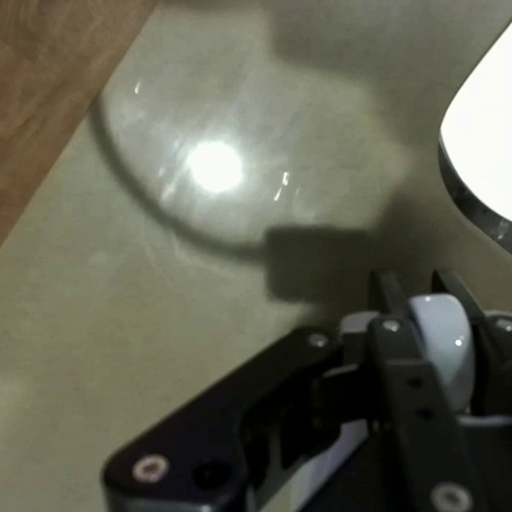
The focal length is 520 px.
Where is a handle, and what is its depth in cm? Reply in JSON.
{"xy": [446, 337], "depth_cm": 13.4}
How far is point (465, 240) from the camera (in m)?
0.190
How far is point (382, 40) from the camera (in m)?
0.170
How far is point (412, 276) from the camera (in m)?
0.193
